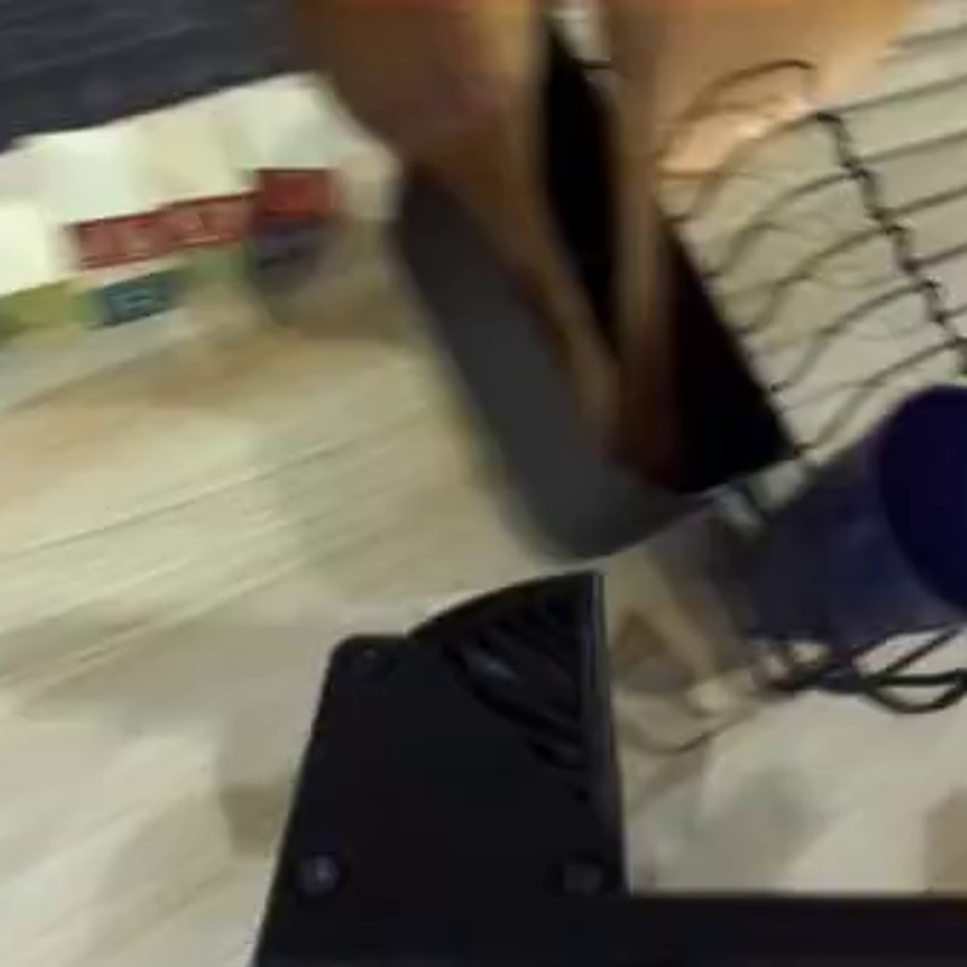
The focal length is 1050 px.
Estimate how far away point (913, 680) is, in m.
0.414
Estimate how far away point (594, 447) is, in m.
0.287
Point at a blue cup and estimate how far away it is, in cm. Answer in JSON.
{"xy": [939, 507], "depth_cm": 37.3}
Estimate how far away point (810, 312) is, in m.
0.479
